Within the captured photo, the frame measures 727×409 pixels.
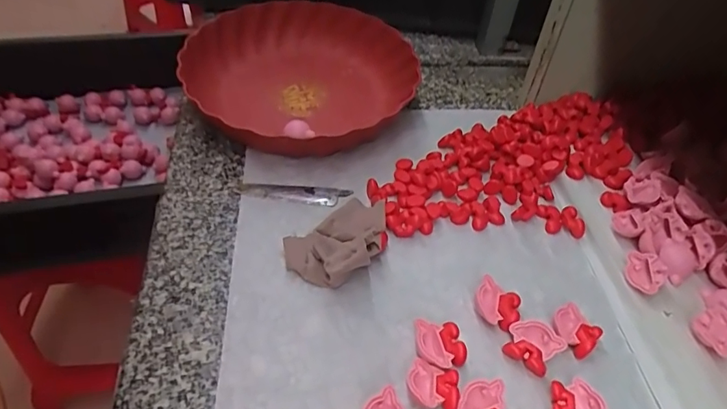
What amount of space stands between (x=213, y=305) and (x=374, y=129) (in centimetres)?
21.7

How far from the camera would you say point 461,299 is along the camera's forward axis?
1.249ft

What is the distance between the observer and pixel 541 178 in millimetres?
467

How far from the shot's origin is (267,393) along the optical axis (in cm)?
31.6

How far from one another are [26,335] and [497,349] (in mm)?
800

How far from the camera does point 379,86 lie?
563 mm

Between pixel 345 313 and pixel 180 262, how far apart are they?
0.136m

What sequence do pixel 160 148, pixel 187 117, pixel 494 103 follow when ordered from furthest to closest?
pixel 160 148 → pixel 494 103 → pixel 187 117

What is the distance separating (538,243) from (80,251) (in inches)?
22.76

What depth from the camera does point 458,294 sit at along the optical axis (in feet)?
1.262

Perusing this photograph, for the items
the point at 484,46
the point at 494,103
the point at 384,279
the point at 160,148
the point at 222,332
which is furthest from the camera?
the point at 160,148

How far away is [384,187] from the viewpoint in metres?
0.446

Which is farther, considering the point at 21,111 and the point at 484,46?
the point at 21,111

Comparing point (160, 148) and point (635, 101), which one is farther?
point (160, 148)

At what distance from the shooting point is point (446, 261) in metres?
0.407

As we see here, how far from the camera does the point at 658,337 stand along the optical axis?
358mm

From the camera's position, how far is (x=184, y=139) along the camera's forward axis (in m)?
0.478

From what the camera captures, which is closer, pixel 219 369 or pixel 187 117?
pixel 219 369

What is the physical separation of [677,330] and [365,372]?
23.4 cm

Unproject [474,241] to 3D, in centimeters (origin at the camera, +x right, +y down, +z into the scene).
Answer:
(9.9, 3.3, 42.6)

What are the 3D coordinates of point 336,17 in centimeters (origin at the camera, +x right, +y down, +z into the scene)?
(-3.3, -22.6, 58.4)

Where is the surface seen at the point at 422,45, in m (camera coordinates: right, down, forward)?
(0.079, -0.212, 0.641)

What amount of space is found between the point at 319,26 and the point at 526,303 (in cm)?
40.6
